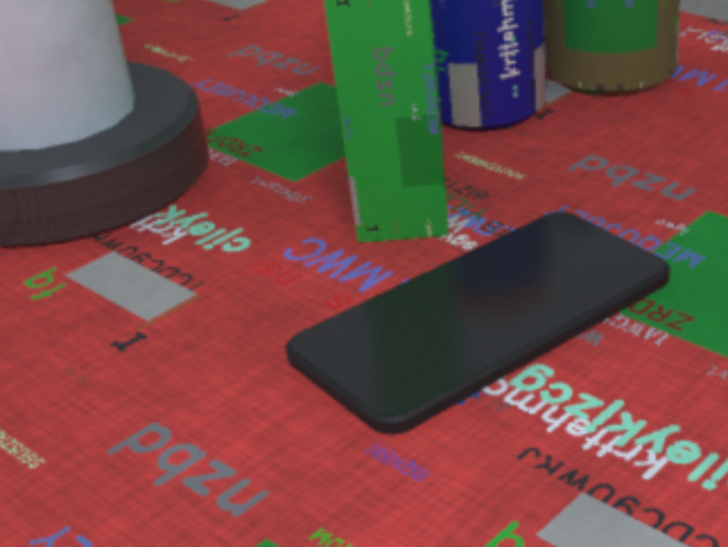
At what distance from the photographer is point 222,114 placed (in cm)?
64.6

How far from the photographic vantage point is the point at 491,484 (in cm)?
37.3

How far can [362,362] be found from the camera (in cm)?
42.4

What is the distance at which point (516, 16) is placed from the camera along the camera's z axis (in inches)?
22.17

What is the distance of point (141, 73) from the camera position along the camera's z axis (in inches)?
24.00

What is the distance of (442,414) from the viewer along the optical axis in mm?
406

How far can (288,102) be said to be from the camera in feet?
2.135

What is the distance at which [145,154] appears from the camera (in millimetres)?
538
